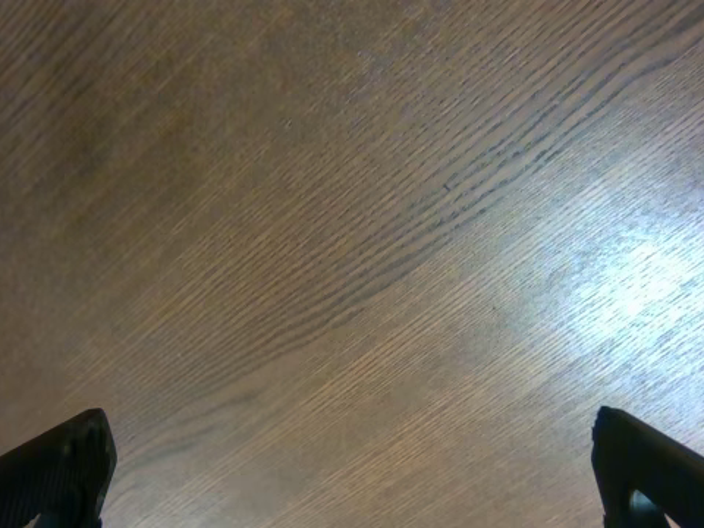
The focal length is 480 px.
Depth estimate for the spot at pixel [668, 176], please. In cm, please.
I'd estimate 24.1 cm.

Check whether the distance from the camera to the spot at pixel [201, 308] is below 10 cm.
No.

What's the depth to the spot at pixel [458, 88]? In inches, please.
Somewhere near 8.9 in.

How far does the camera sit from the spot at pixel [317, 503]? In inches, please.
About 11.4 in from the camera.

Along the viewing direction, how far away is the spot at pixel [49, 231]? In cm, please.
24.1 cm.

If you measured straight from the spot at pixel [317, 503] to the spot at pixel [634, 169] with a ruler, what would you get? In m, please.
That's roughly 0.258 m.

